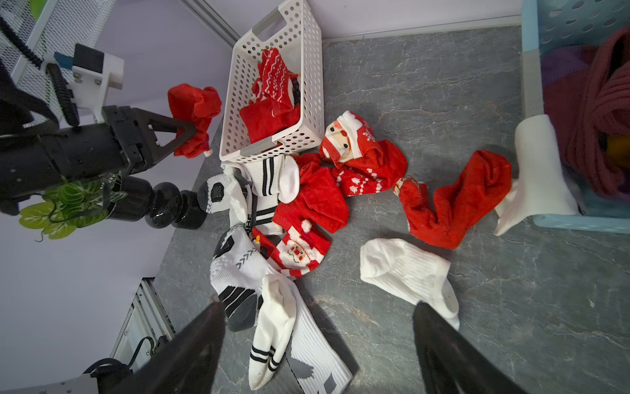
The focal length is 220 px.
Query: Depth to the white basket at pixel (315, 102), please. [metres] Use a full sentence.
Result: The white basket at pixel (315, 102) is at a depth of 0.393 metres.
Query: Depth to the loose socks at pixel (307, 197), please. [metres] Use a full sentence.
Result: The loose socks at pixel (307, 197) is at a depth of 0.354 metres.
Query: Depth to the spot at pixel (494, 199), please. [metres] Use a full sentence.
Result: The spot at pixel (494, 199) is at a depth of 0.227 metres.
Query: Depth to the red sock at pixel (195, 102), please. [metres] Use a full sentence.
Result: The red sock at pixel (195, 102) is at a depth of 0.303 metres.
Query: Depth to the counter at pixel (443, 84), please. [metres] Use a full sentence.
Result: The counter at pixel (443, 84) is at a depth of 0.317 metres.
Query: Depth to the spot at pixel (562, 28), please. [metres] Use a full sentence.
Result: The spot at pixel (562, 28) is at a depth of 0.231 metres.
